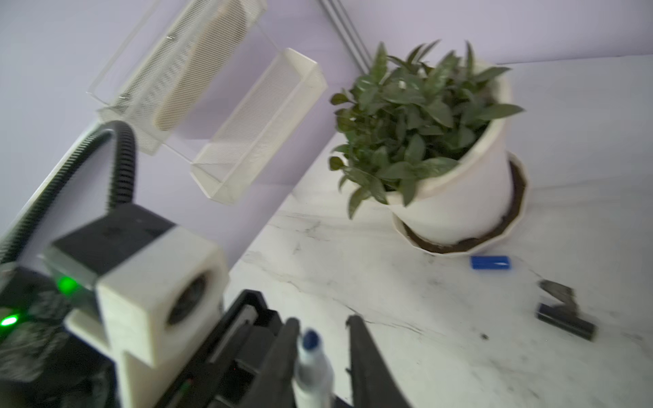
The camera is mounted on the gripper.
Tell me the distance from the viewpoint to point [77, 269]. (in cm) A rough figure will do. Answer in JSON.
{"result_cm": 7}
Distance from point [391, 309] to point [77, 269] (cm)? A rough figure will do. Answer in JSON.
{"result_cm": 31}
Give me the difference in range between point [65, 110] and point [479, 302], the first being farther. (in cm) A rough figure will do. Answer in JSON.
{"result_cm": 18}
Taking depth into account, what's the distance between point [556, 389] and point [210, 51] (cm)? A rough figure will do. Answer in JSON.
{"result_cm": 56}
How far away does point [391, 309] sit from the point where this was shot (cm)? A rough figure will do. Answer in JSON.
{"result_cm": 30}
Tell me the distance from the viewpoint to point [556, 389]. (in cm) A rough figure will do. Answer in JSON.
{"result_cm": 18}
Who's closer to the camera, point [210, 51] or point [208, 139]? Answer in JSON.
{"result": "point [210, 51]"}
